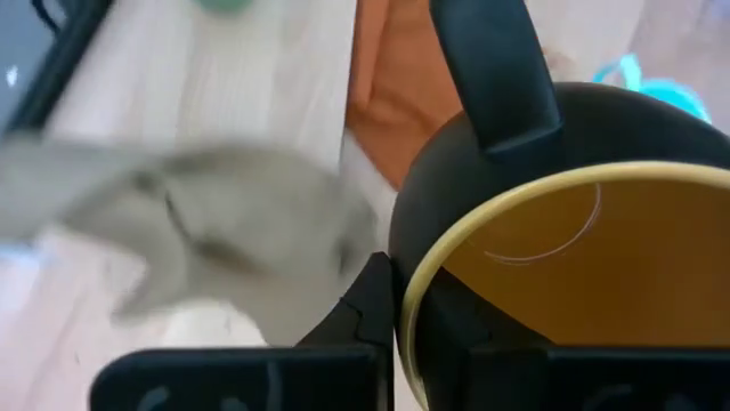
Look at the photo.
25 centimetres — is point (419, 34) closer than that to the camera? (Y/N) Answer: N.
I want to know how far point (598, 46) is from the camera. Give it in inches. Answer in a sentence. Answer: The camera sees point (598, 46) at a depth of 16 inches.
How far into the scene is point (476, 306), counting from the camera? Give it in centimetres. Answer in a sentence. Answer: Looking through the camera, point (476, 306) is about 7 centimetres away.
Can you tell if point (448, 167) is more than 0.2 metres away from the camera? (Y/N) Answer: N.
